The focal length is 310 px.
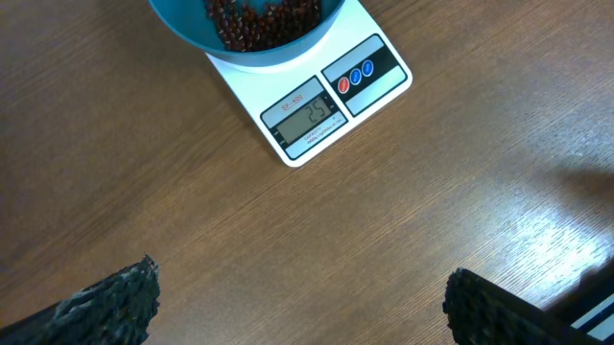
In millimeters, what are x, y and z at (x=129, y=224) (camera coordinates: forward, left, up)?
(316, 182, -53)

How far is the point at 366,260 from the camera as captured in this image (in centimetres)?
30.5

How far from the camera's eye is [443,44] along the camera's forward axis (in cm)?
32.2

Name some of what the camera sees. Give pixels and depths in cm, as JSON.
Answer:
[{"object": "display", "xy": [306, 121], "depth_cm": 30.1}]

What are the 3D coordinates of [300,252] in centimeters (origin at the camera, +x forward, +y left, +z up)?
(30.8, 0.7, -7.8)

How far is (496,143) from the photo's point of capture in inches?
12.24

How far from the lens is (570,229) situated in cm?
30.1

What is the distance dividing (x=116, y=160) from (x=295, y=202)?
0.192 metres

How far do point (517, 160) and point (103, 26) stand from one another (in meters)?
0.460

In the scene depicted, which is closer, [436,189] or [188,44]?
[436,189]

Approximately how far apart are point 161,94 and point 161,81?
0.54 inches

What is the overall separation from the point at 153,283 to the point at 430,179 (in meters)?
0.276

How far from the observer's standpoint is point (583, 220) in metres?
0.301

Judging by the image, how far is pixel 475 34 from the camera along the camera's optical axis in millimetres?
322

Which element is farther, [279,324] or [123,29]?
[123,29]

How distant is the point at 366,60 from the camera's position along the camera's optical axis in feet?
0.994

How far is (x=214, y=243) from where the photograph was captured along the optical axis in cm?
31.1
